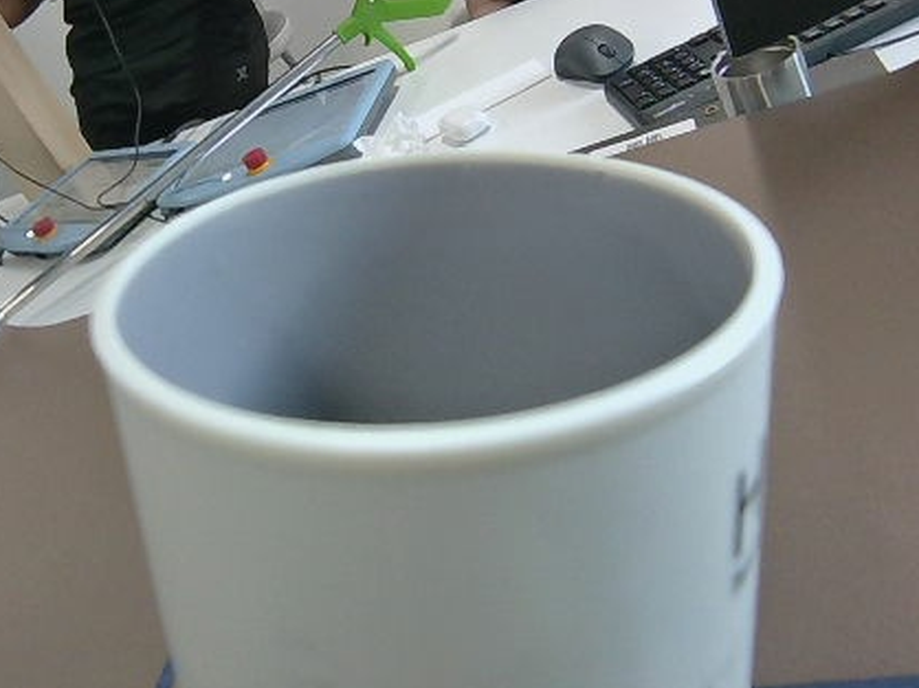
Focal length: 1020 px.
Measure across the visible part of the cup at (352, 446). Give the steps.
Actual size ≈ 7.0 cm
Opposite edges: (124, 446), (764, 446)
Apparent size = 764 - 124 = 640 px
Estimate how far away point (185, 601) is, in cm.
11.2
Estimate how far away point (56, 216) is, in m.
1.429
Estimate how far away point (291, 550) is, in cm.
10.1
